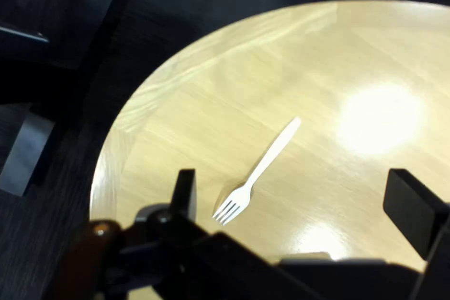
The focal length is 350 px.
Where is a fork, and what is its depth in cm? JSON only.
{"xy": [242, 196], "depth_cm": 42.6}
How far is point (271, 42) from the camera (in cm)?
41.3
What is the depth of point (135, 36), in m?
0.90
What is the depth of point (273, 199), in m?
0.44
